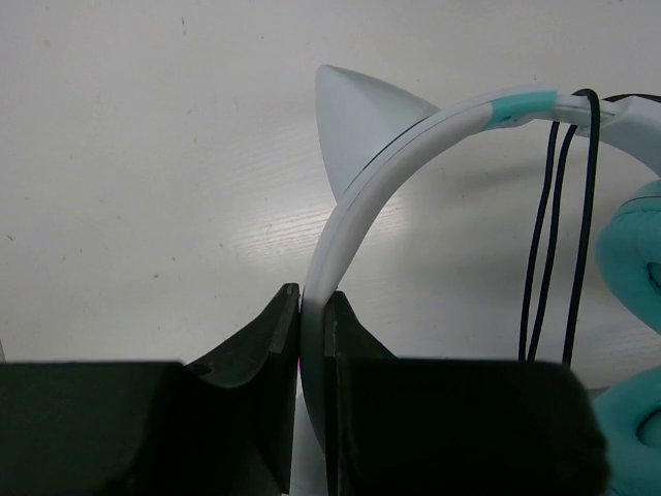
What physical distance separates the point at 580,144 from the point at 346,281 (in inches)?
7.91

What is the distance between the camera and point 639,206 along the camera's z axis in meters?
0.15

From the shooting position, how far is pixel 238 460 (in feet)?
0.20

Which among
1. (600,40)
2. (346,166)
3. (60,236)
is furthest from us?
(60,236)

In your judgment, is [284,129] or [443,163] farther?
[284,129]

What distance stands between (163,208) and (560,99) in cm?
33.4

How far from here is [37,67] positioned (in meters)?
0.40

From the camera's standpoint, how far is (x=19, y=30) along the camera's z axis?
0.41m

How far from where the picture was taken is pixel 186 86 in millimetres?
362

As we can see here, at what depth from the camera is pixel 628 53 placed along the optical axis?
0.28m

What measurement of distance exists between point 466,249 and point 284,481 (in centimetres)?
24.6

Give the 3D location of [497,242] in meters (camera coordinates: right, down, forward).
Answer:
(0.126, -0.007, 0.306)

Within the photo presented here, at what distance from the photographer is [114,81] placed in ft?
1.25

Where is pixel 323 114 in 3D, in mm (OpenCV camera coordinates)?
(-2, -48, 141)

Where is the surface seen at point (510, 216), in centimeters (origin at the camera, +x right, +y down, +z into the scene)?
(13.5, -2.6, 30.2)

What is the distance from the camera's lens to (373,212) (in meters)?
0.14

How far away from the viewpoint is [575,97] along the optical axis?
13.6 centimetres

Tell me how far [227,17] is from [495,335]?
0.35 m

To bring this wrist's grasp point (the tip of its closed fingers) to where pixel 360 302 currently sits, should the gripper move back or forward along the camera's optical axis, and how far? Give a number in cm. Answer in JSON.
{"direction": "forward", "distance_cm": 18.5}

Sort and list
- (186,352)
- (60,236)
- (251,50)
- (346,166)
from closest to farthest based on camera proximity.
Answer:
(346,166) < (251,50) < (186,352) < (60,236)

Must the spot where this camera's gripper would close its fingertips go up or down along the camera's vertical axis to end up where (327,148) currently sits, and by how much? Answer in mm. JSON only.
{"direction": "up", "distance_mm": 52}

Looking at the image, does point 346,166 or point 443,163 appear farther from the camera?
point 443,163

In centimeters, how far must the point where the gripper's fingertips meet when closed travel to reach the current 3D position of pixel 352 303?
19.0

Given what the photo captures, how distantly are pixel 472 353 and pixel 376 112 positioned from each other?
24.1 cm

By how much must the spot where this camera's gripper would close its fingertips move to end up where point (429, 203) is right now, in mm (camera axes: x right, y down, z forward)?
(83, -55, 167)

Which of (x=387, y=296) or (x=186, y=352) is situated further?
(x=186, y=352)
